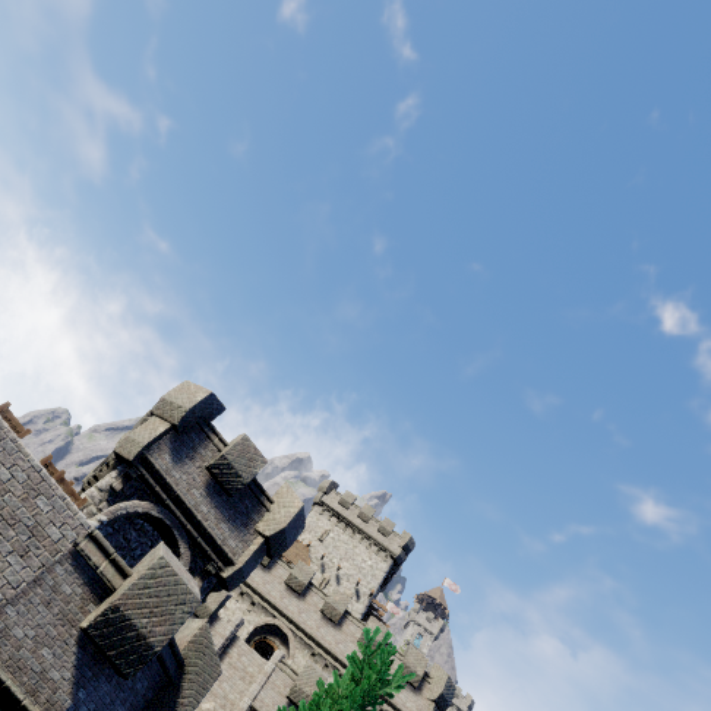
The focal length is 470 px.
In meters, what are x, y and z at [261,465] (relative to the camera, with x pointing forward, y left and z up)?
(16.47, 3.48, -3.96)

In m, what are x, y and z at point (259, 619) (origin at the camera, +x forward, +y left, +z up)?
(29.94, 6.44, -17.30)

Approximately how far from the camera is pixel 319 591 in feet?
105

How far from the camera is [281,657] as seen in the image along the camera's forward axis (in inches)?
979

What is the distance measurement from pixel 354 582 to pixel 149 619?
4087cm

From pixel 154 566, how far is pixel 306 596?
25418 millimetres

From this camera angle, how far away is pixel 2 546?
26.9ft

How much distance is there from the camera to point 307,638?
2978 centimetres

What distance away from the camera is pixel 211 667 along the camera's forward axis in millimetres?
11318

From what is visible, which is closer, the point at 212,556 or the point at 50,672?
the point at 50,672

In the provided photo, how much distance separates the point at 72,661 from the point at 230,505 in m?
7.48

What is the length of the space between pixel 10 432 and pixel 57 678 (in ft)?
15.5

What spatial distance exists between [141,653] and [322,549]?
135 ft

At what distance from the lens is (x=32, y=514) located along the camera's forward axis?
8712mm

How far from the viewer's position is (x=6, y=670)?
7.65 meters

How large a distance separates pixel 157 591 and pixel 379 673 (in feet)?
15.8

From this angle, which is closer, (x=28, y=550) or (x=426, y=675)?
(x=28, y=550)

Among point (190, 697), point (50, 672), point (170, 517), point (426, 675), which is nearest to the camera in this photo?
point (50, 672)

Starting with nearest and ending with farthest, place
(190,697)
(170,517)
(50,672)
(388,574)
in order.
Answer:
(50,672)
(190,697)
(170,517)
(388,574)

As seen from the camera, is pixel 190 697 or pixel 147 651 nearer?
pixel 147 651

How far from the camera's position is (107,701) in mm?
8940

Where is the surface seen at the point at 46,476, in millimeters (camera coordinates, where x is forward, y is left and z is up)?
(9100, 6417, -2488)

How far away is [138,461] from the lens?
47.3 ft
